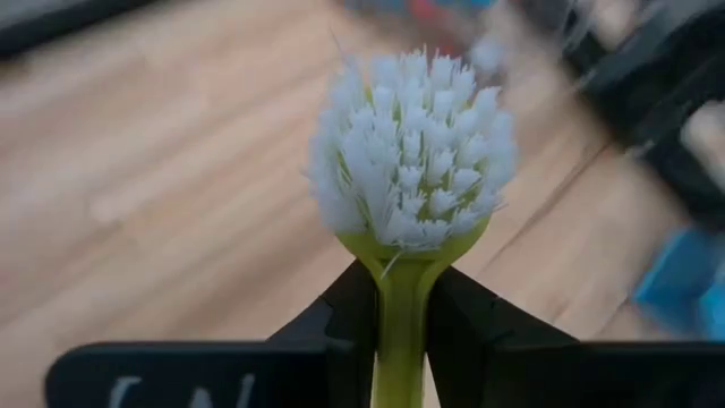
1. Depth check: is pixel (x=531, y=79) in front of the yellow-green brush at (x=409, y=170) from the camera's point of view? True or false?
false
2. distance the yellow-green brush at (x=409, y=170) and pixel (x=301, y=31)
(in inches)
I'd say 13.6 in.
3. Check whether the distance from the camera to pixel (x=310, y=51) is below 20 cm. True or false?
false
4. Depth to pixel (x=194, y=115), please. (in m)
The depth is 0.321 m.
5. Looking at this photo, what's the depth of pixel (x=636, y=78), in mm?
422 mm, roughly.
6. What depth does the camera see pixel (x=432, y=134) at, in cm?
I'd estimate 8.2 cm.
